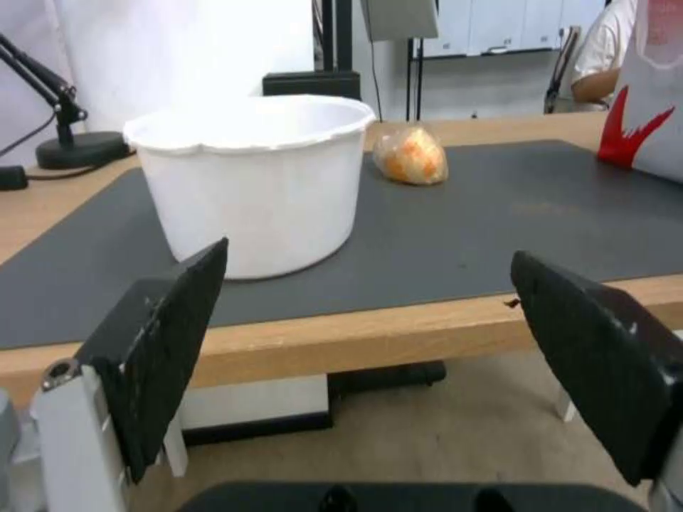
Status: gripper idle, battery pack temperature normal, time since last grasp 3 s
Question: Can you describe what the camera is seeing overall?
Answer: A wooden table with a dark grey mat on it holds a large white tub, a small clear bag with something orange and pale inside, and a white and red item at the right edge. Two black gripper fingers reach in from the lower left and right. Behind the table are a black stand, white cabinets and part of a seated person.

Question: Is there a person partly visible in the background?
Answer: Yes, part of a person in a white top can be seen at the upper right.

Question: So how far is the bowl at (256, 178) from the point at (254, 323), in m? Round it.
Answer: About 0.08 m apart.

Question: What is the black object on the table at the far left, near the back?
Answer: The base and arm of a desk lamp

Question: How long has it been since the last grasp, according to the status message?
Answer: It has been 3 seconds since the last grasp.

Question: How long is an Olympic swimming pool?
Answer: An Olympic swimming pool is 50 metres long.

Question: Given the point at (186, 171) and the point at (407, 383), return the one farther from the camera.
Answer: It would be the point at (407, 383).

